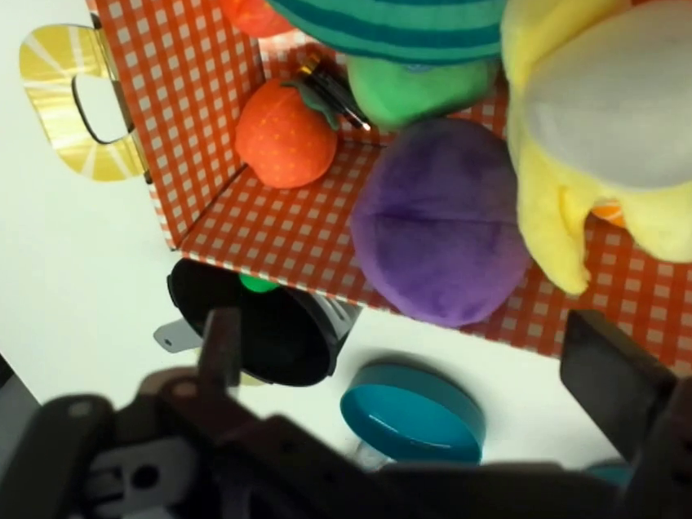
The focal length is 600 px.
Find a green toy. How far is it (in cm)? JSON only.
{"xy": [423, 92], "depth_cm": 23.2}
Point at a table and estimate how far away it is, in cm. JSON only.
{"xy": [84, 227], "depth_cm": 55.1}
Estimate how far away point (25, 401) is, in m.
1.790
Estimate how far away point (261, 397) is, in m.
0.601
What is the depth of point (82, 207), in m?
0.533
